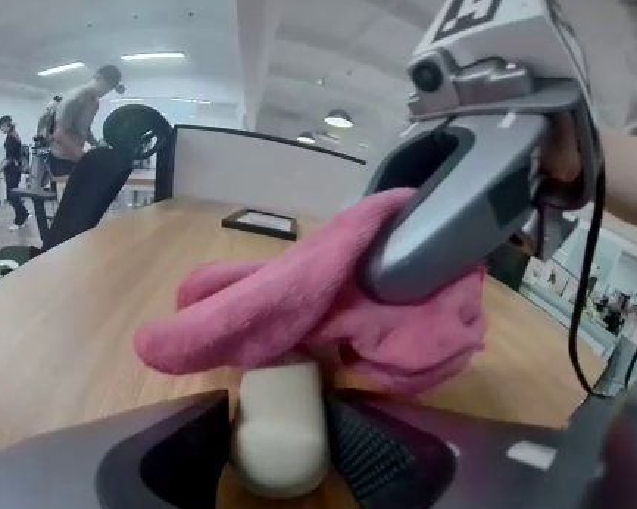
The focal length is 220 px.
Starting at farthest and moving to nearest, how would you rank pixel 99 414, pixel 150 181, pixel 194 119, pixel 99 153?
pixel 194 119 → pixel 150 181 → pixel 99 153 → pixel 99 414

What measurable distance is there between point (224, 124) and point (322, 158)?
5.17 meters

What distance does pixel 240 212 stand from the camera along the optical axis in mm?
556

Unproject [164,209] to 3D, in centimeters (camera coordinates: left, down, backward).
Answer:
(37.0, -12.2, -46.4)

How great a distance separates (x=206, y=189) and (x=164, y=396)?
2.513 ft

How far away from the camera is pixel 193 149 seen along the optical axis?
0.66 m

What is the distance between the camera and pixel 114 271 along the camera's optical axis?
6.91 inches

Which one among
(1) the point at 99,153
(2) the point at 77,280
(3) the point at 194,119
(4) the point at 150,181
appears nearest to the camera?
(2) the point at 77,280

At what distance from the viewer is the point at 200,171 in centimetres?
68.9

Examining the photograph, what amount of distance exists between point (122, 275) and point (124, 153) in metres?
0.61

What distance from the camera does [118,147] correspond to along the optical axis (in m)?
0.47

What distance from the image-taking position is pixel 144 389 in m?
0.09

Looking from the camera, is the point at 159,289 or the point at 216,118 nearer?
the point at 159,289

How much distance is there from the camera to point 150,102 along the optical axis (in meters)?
3.81

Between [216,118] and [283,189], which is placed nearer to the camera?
[283,189]

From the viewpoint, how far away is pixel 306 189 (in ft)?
2.67

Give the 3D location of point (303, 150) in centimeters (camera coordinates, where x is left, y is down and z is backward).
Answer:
(4.4, -36.8, -76.5)

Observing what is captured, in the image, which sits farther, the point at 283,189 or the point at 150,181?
the point at 150,181

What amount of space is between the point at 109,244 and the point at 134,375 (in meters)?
0.24

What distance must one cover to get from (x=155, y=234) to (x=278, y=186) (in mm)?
541

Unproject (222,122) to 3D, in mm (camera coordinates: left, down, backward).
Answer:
(2100, -3154, -4595)

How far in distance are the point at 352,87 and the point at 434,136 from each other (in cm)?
612.5

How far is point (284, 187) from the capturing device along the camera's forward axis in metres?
0.79
